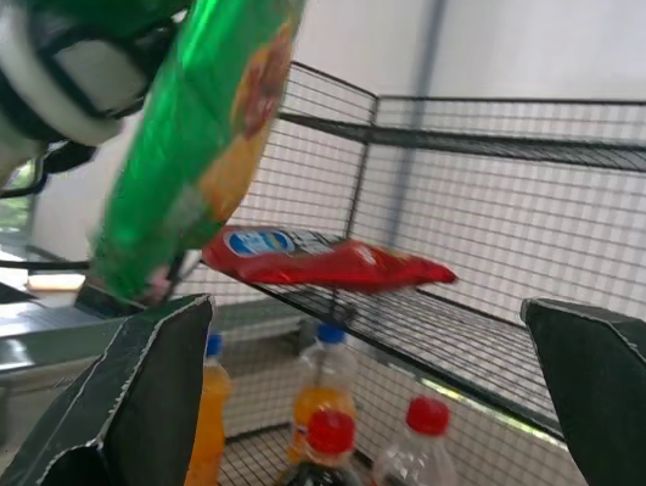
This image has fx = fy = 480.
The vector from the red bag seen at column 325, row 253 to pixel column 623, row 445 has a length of 31.9 cm.
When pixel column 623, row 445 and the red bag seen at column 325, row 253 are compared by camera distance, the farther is the red bag seen at column 325, row 253.
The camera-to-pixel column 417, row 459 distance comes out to 33.9 cm.
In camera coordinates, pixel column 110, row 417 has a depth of 6.1 cm.
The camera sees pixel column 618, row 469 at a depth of 7.1 cm.
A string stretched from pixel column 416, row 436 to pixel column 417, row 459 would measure 1.6 cm.
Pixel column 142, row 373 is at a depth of 6.8 cm.
